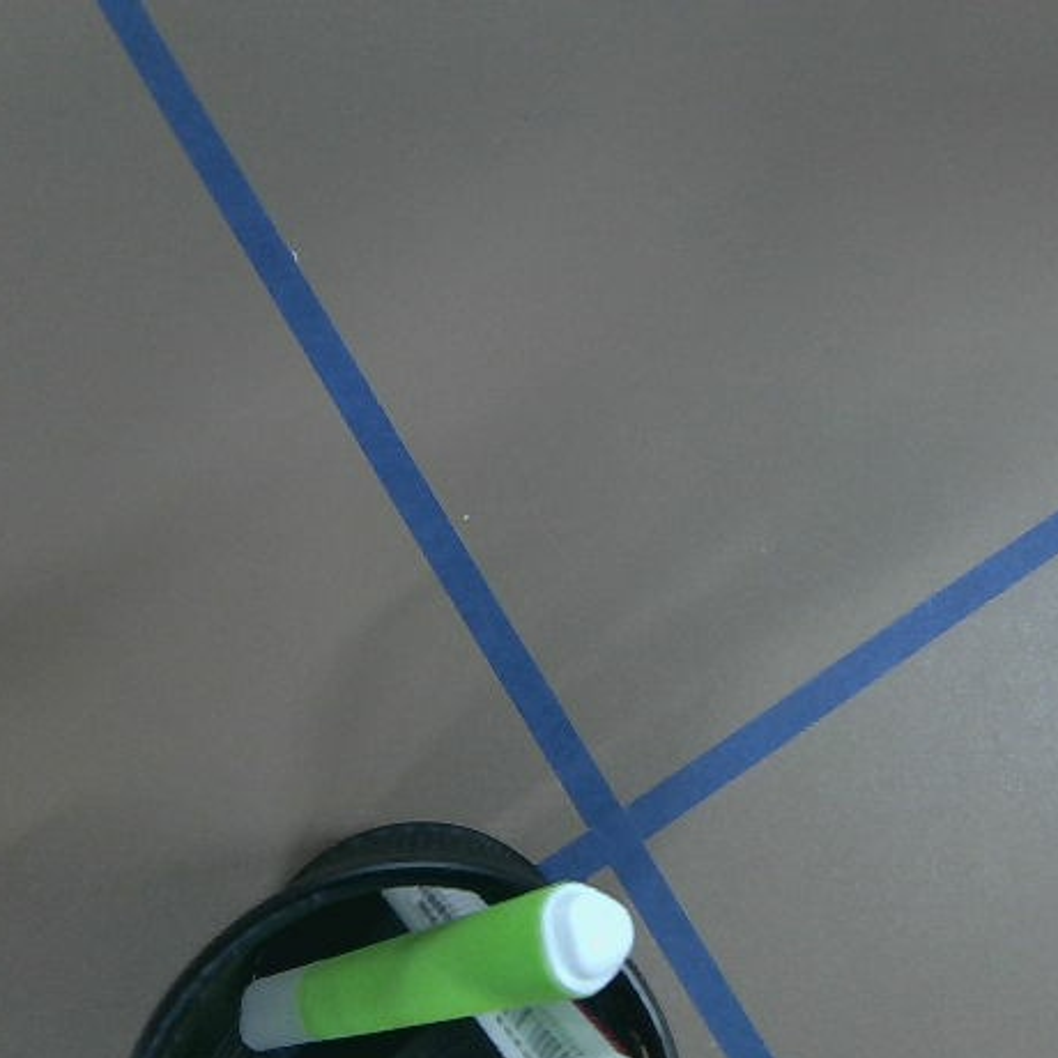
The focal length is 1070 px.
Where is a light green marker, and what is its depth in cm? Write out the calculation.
Position in the image: (548, 944)
Opposite edges: (428, 929), (443, 1020)
Size in the image = √((443 - 428)² + (1020 - 929)²) = 92 px
True size ≈ 1.4 cm
Depth = focal length × true size / size in the image = 1070 × 1.4 / 92 = 16.3 cm
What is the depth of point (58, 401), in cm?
26.5
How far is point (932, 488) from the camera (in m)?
0.299
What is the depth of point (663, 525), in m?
0.285
